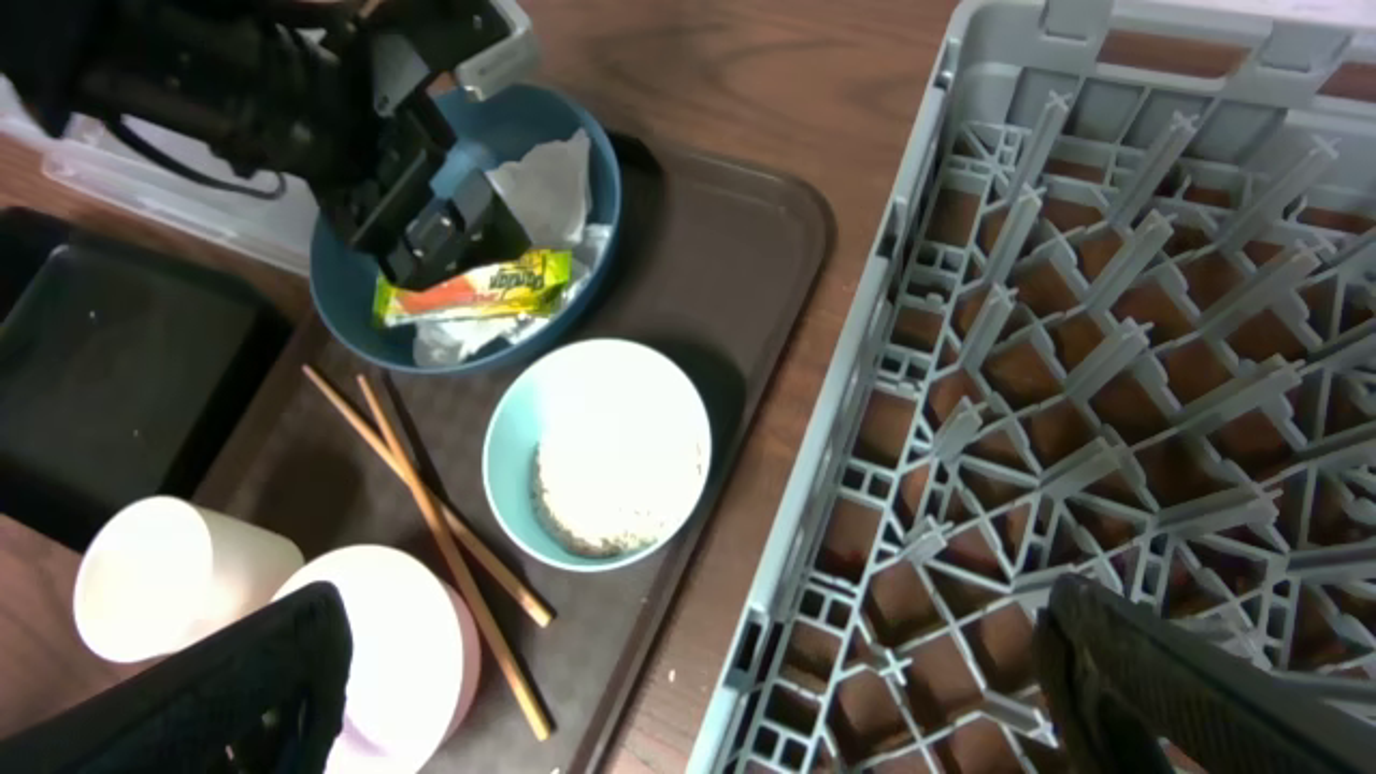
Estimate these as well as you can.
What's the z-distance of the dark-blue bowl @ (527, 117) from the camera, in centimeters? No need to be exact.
45cm

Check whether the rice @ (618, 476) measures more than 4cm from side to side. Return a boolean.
true

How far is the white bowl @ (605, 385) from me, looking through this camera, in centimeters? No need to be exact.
39cm

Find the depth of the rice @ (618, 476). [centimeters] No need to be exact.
38cm

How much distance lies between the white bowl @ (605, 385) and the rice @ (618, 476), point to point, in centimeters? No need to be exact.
5cm

